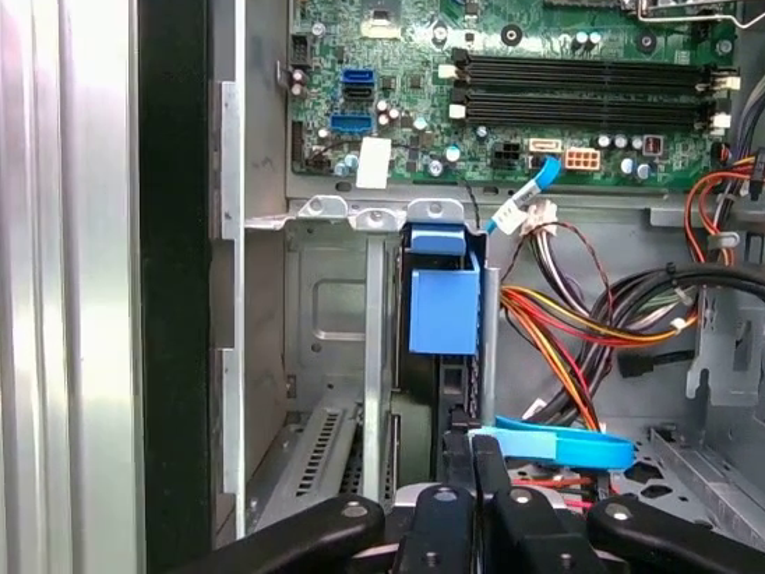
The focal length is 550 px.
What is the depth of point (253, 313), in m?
0.26
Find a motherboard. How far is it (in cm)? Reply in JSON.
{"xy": [472, 35], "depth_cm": 30.3}
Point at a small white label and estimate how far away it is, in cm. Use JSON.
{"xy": [376, 151], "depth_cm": 25.1}
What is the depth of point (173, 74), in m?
0.15
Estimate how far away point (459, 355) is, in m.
0.18
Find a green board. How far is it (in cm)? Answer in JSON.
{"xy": [332, 9], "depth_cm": 30.1}
